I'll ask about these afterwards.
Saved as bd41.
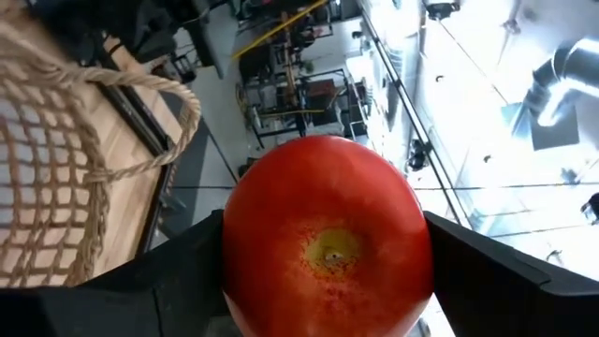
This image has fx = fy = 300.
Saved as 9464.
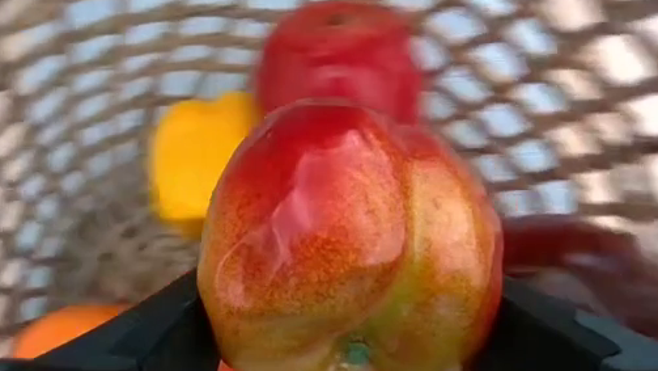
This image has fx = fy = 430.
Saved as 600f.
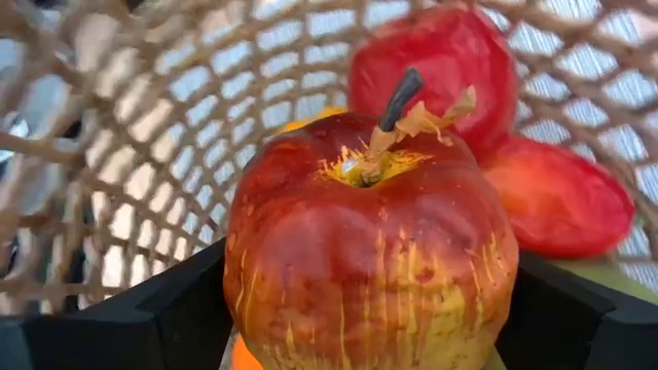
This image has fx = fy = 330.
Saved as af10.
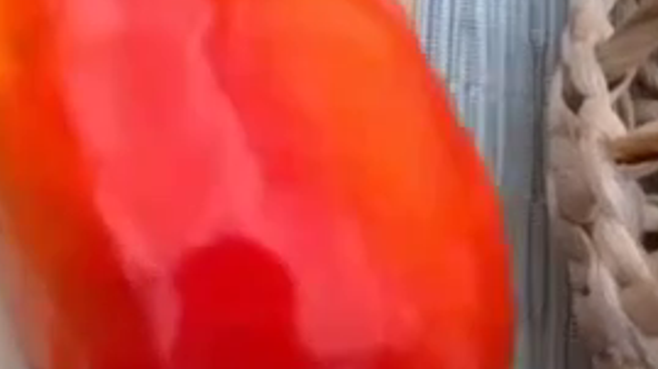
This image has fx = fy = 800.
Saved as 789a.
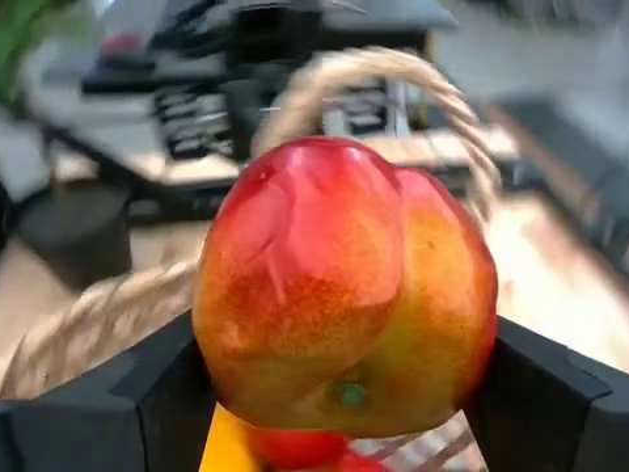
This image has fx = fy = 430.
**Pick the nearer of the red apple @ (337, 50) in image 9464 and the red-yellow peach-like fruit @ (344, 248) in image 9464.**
Between the red-yellow peach-like fruit @ (344, 248) in image 9464 and the red apple @ (337, 50) in image 9464, the nearer to the camera turns out to be the red-yellow peach-like fruit.

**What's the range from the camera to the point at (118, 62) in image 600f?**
In camera coordinates, the point at (118, 62) in image 600f has a depth of 0.124 meters.

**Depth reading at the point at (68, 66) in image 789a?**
The camera is separated from the point at (68, 66) in image 789a by 0.776 meters.

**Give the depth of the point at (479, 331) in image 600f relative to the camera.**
In camera coordinates, the point at (479, 331) in image 600f has a depth of 0.069 meters.

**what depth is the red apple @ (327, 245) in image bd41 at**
The image puts the red apple @ (327, 245) in image bd41 at a depth of 0.088 meters.

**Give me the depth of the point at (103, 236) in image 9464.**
The image puts the point at (103, 236) in image 9464 at a depth of 0.262 meters.

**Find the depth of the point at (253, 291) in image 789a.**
From the lens, the point at (253, 291) in image 789a is about 0.074 meters away.

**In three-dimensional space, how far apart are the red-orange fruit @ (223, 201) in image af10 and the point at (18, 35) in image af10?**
Measured point to point, the red-orange fruit @ (223, 201) in image af10 and the point at (18, 35) in image af10 are 0.030 meters apart.

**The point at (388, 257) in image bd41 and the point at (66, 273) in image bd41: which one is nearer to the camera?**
Between the point at (66, 273) in image bd41 and the point at (388, 257) in image bd41, the nearer to the camera turns out to be the point at (388, 257) in image bd41.

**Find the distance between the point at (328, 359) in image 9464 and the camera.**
The depth of the point at (328, 359) in image 9464 is 0.078 meters.

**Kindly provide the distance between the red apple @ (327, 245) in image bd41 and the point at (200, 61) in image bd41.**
The actual distance between the red apple @ (327, 245) in image bd41 and the point at (200, 61) in image bd41 is close to 0.986 meters.

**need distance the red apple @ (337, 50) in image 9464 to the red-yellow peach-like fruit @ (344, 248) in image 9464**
The red apple @ (337, 50) in image 9464 and the red-yellow peach-like fruit @ (344, 248) in image 9464 are 0.110 meters apart.

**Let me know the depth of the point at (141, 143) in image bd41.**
Along the camera's viewing axis, the point at (141, 143) in image bd41 is 0.710 meters out.

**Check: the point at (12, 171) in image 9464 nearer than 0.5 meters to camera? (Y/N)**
Y

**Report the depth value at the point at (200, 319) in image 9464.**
The distance from the camera to the point at (200, 319) in image 9464 comes out to 0.079 meters.

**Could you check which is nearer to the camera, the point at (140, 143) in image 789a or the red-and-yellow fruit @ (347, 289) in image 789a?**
Weighing the point at (140, 143) in image 789a against the red-and-yellow fruit @ (347, 289) in image 789a for camera distance, the nearer is the red-and-yellow fruit @ (347, 289) in image 789a.

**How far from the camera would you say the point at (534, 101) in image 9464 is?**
The point at (534, 101) in image 9464 appears at a camera distance of 0.191 meters.

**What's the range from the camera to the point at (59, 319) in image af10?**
The camera sees the point at (59, 319) in image af10 at a depth of 0.081 meters.

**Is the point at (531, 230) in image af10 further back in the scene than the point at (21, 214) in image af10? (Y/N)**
Y

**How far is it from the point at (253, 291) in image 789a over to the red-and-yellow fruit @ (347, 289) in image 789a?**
A straight line from the point at (253, 291) in image 789a to the red-and-yellow fruit @ (347, 289) in image 789a would be 0.016 meters long.

